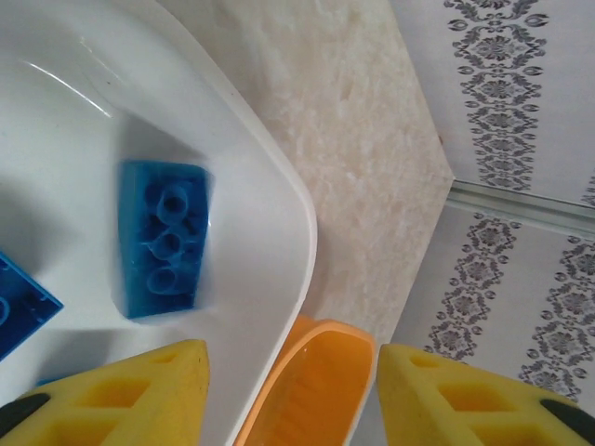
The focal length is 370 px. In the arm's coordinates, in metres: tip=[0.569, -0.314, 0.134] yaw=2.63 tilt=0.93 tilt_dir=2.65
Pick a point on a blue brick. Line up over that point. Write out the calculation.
Blue brick: at (162, 241)
Spot straight below the gripper: (92, 244)
Offset right in the image ≈ 0.022 m
Offset up in the image ≈ -0.002 m
Image right, in the arm's axes = (cos(yaw), sin(yaw)) = (cos(2.63), sin(2.63)) = (-0.872, 0.490)
Image up, in the arm's axes = (-sin(yaw), cos(yaw)) = (-0.490, -0.872)
Move = offset right × image right + offset up × image up = 0.022 × (-0.872, 0.490) + (-0.002) × (-0.490, -0.872) = (-0.018, 0.013) m
New position = tip + move = (0.569, -0.314) + (-0.018, 0.013) = (0.551, -0.301) m
Distance to move = √((-0.018)² + 0.013²) = 0.022 m
Lined up already (within 0.02 m)? 0.022 ≥ 0.02, so no
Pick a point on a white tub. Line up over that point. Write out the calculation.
White tub: at (279, 186)
Spot straight below the gripper: (92, 244)
Offset right in the image ≈ 0.054 m
Offset up in the image ≈ 0.022 m
Image right, in the arm's axes = (cos(yaw), sin(yaw)) = (cos(2.63), sin(2.63)) = (-0.872, 0.490)
Image up, in the arm's axes = (-sin(yaw), cos(yaw)) = (-0.490, -0.872)
Move = offset right × image right + offset up × image up = 0.054 × (-0.872, 0.490) + 0.022 × (-0.490, -0.872) = (-0.058, 0.007) m
New position = tip + move = (0.569, -0.314) + (-0.058, 0.007) = (0.511, -0.307) m
Distance to move = √((-0.058)² + 0.007²) = 0.058 m
Lined up already (within 0.02 m)? 0.058 ≥ 0.02, so no
